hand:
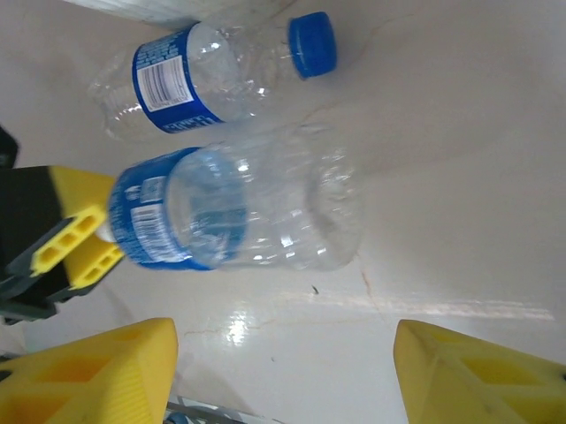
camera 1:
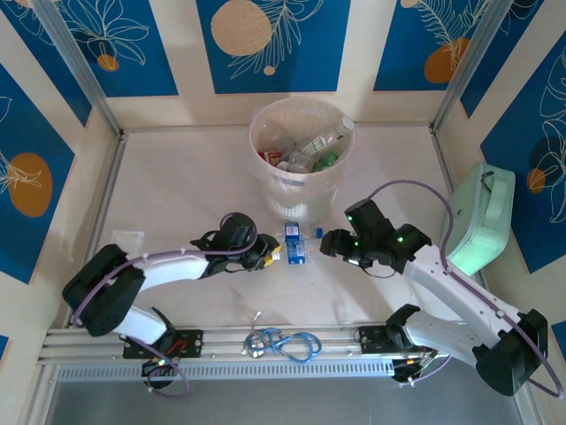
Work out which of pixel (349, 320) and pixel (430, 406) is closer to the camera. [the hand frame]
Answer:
pixel (430, 406)
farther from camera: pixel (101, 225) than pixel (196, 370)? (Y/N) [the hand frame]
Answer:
N
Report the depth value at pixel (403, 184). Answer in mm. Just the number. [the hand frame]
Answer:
195
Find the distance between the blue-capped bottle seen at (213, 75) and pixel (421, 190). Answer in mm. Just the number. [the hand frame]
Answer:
129
